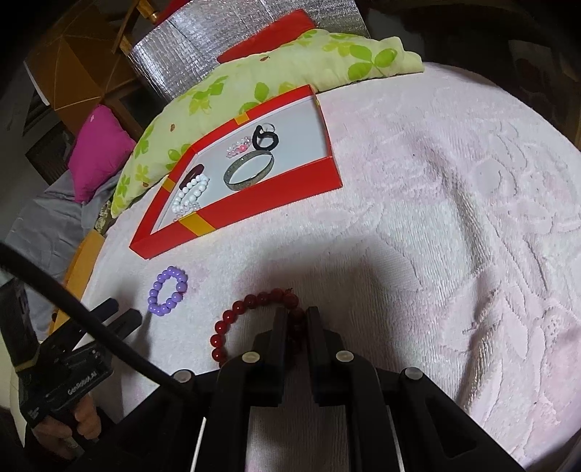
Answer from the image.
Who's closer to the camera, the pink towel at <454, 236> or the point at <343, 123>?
the pink towel at <454, 236>
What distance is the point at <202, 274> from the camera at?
7.2 inches
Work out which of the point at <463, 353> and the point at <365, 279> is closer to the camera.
the point at <463, 353>
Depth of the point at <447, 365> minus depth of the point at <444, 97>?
-4.6 inches
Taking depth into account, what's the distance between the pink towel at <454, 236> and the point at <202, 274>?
7.6 inches
